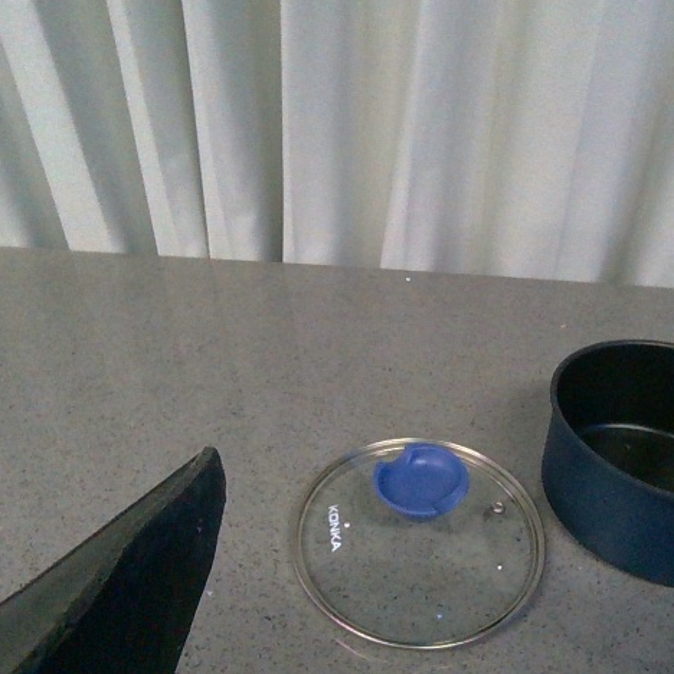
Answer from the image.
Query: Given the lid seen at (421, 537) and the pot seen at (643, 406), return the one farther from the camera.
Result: I'd go with the pot.
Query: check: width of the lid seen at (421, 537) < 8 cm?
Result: No
